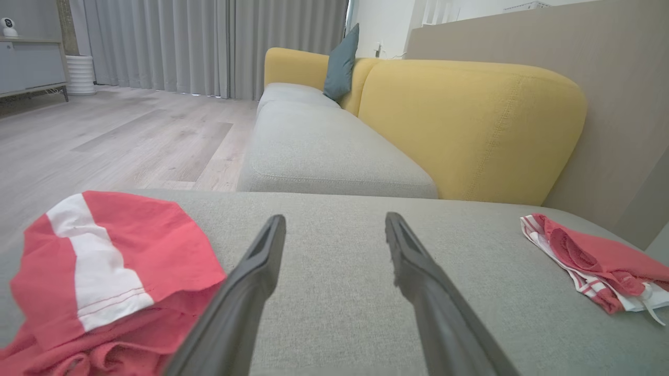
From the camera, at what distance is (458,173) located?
73.0 centimetres

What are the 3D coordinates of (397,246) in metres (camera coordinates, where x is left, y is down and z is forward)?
(-0.021, 0.016, 0.087)

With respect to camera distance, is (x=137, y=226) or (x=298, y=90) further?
(x=298, y=90)

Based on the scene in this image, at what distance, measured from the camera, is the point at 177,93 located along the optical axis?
3.15 meters

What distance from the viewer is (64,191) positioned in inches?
38.38

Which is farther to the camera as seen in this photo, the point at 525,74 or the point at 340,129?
the point at 340,129

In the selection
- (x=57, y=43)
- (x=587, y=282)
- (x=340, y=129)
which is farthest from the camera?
(x=57, y=43)

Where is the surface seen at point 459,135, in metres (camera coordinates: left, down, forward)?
(-0.354, -0.183, 0.727)

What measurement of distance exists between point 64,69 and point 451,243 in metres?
3.24

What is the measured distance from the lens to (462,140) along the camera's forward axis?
0.71m

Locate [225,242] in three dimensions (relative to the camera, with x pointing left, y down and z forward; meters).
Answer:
(0.135, 0.053, 0.313)

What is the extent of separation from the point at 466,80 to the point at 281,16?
3193 mm

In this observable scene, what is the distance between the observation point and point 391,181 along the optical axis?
2.270 ft

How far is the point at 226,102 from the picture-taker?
3083 millimetres

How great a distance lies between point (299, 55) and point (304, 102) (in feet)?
4.33

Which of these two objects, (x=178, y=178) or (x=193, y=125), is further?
(x=193, y=125)

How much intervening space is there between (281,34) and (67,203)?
3.60 m

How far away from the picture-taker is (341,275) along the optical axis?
0.943ft

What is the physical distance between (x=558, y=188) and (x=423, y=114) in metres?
0.47

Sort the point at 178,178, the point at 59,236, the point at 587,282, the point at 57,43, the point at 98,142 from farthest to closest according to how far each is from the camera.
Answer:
the point at 57,43, the point at 98,142, the point at 178,178, the point at 587,282, the point at 59,236

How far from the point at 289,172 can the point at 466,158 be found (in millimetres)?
484

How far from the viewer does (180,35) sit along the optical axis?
9.648 ft

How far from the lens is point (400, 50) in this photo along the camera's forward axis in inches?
70.15
